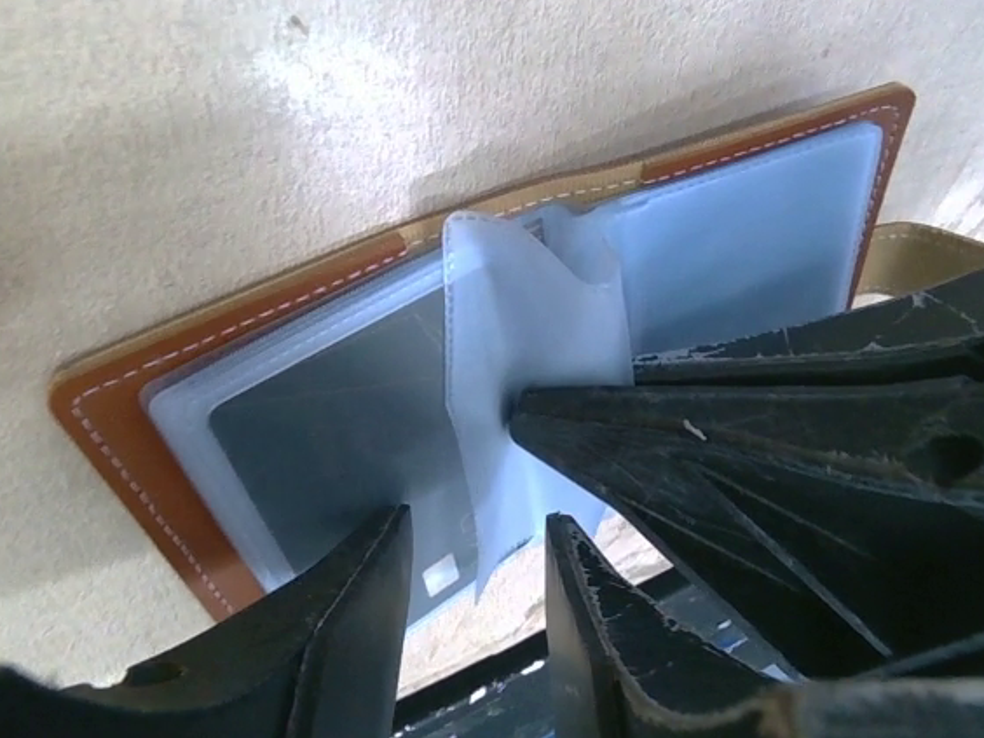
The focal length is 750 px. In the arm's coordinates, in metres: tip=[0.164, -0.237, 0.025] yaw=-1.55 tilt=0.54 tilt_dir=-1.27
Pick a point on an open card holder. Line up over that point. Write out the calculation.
Open card holder: at (124, 440)
Where the gripper would land: (450, 490)
Gap right in the picture ≈ -0.053 m
Gap up in the picture ≈ 0.035 m
Picture right, in the arm's axes = (cos(yaw), sin(yaw)) = (cos(-1.55), sin(-1.55)) = (0.021, -1.000)
Picture up, in the arm's axes = (-sin(yaw), cos(yaw)) = (1.000, 0.021)
Move = gap right × picture right + gap up × picture up = -0.053 × (0.021, -1.000) + 0.035 × (1.000, 0.021) = (0.034, 0.054) m
Goal = tip + move = (0.164, -0.237) + (0.034, 0.054) = (0.198, -0.183) m
Distance to move = √(0.034² + 0.054²) = 0.064 m
Lined up before the move (within 0.02 m)? 0.064 ≥ 0.02, so no
